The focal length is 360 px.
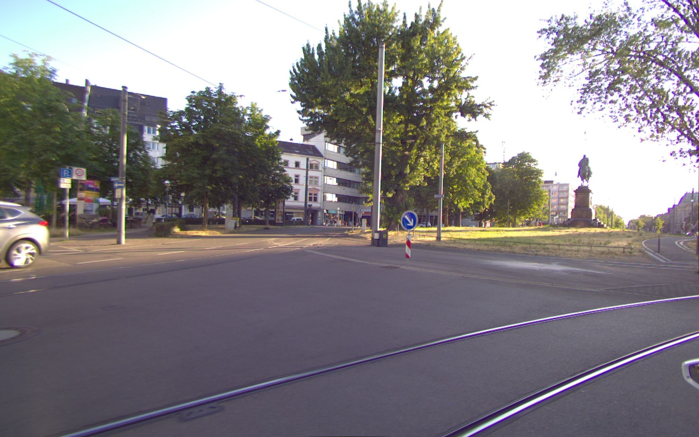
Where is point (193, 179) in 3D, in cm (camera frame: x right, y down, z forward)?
(-1128, -283, 2543)

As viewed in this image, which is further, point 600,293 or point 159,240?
point 159,240

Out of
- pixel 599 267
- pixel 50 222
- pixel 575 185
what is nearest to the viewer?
pixel 50 222

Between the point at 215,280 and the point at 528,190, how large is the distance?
76161 mm

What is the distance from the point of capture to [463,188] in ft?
161

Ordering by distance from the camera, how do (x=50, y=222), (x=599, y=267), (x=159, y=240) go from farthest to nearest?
(x=159, y=240) → (x=599, y=267) → (x=50, y=222)

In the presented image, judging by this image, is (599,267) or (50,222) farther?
(599,267)

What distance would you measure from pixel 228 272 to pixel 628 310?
28.4 feet

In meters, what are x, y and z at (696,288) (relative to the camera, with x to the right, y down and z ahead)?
(8.94, 1.69, 9.31)

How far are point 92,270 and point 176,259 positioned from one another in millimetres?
2664

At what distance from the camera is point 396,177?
107 feet

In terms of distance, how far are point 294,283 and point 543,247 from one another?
1800 cm

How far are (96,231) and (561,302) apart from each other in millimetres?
27914

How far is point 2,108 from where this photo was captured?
964 inches

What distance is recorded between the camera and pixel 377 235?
779 inches

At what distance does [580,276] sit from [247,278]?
30.7ft

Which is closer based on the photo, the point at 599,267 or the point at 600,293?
the point at 600,293

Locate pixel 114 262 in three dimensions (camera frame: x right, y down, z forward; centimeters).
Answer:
(-690, 116, 1043)

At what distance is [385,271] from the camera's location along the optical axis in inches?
398

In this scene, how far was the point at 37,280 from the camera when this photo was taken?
7339 mm

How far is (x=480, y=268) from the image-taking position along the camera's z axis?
11.2 m

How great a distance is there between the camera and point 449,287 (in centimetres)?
805

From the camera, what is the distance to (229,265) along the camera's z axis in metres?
10.5
